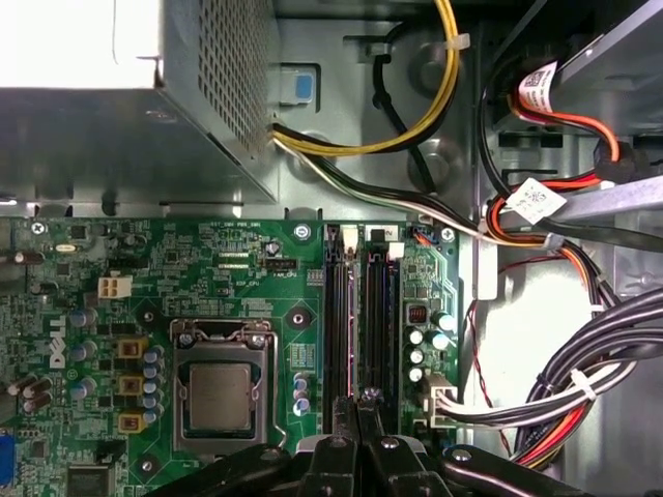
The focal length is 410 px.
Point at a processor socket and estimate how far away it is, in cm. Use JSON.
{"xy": [219, 399], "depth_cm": 20.0}
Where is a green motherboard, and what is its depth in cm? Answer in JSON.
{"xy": [113, 269], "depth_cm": 20.5}
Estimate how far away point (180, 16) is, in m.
0.073
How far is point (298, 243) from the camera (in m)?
0.207
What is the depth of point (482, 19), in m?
0.211
